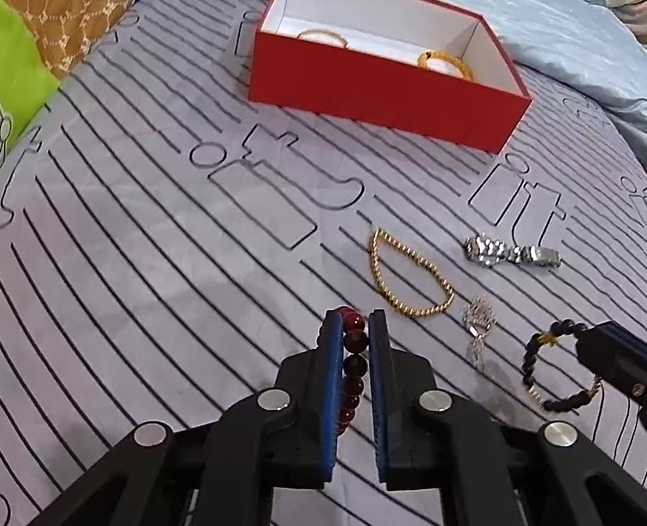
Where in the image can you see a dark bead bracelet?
[557, 370]

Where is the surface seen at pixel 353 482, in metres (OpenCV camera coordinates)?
(0.012, 0.108, 0.177)

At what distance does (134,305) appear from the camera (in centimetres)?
20.2

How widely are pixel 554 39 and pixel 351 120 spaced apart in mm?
466

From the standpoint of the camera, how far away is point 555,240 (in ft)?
0.954

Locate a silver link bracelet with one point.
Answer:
(511, 254)

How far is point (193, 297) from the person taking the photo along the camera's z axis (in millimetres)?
213

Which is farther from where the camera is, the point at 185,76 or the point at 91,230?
the point at 185,76

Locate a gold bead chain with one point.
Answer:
[411, 274]

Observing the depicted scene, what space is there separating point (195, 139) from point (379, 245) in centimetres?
14.8

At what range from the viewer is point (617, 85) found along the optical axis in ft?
1.554

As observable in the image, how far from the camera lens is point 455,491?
57mm

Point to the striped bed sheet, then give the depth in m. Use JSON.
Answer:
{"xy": [124, 249], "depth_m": 0.216}

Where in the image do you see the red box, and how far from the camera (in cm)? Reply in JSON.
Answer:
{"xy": [388, 91], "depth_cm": 28.6}

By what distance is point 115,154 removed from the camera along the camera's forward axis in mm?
247

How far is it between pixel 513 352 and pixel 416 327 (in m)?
0.068

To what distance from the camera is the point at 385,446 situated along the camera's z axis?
0.073 meters

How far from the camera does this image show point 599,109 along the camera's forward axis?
0.481 meters

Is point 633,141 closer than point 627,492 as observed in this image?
No

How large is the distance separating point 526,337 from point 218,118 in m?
0.270

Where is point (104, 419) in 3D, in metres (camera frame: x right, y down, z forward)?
(-0.107, 0.079, 0.167)

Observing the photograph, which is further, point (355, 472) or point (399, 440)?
point (355, 472)
